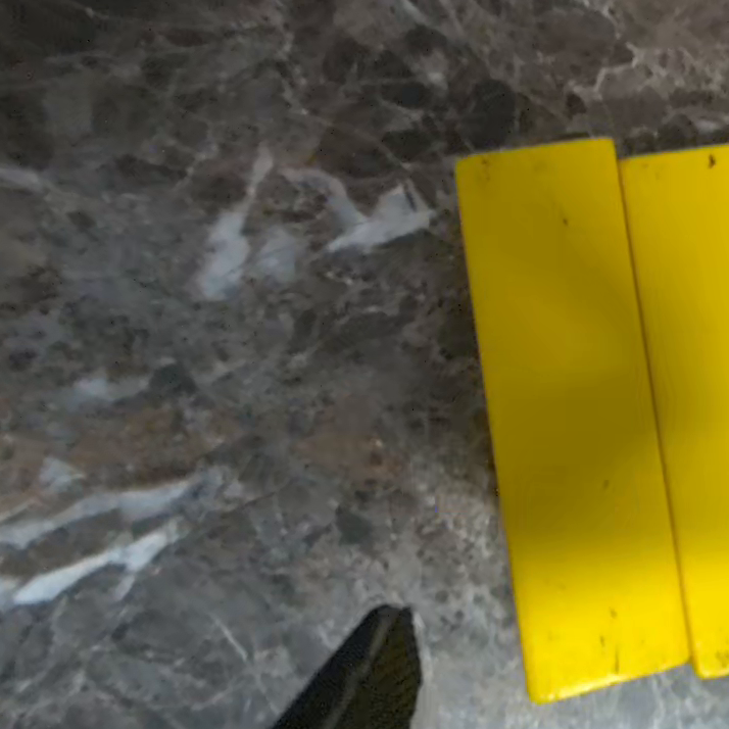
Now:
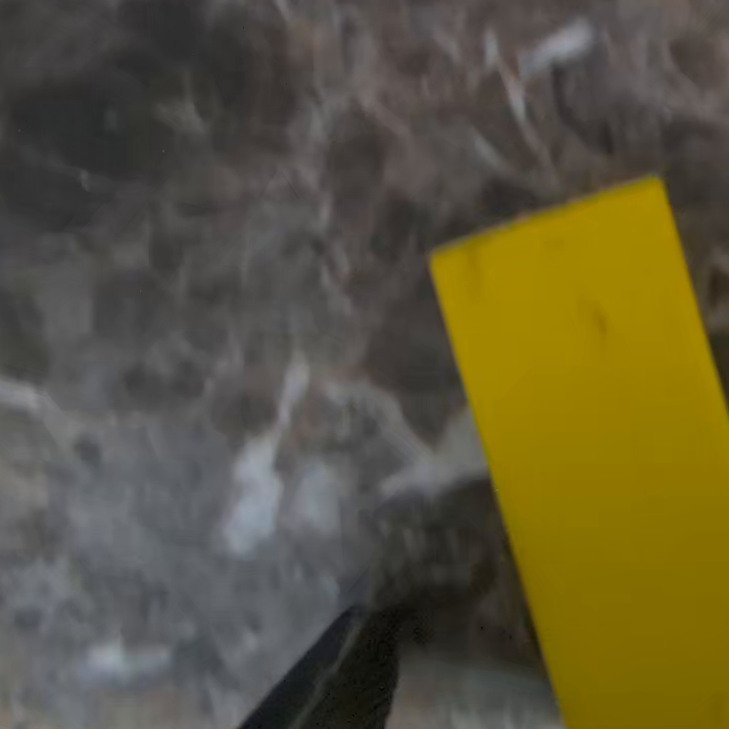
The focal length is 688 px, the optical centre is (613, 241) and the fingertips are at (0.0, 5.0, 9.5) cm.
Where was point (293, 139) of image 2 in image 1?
out of view
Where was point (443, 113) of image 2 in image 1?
out of view
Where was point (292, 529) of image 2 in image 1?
[256, 279]
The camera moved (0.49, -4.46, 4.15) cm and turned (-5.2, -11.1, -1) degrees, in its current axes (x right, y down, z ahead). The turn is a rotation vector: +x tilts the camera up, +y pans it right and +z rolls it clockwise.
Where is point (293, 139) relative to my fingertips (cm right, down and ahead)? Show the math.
In image 1: out of view, so can't triangulate
Depth by eye ≈ 9.7 cm
Right of the camera = (x − centre x) × depth ÷ focal length = (293 − 613) × 9.7 ÷ 688 = -4.5 cm
Down from the camera = (y − centre y) × depth ÷ focal length = (139 − 241) × 9.7 ÷ 688 = -1.4 cm
From the fingertips = (right, down, depth) − fingertips = (-4.5, -1.4, 9.7) − (0.0, 5.0, 9.5) = (-4.5, -6.4, 0.2) cm
Would the fingertips close on that exact spot? no
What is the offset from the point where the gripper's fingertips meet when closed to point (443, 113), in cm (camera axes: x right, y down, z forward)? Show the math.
In image 1: out of view, so can't triangulate
Depth by eye ≈ 9.6 cm
Right of the camera = (x − centre x) × depth ÷ focal length = (443 − 613) × 9.6 ÷ 688 = -2.4 cm
Down from the camera = (y − centre y) × depth ÷ focal length = (113 − 241) × 9.6 ÷ 688 = -1.8 cm
From the fingertips = (right, down, depth) − fingertips = (-2.4, -1.8, 9.6) − (0.0, 5.0, 9.5) = (-2.4, -6.8, 0.1) cm
Would the fingertips close on that exact spot? no
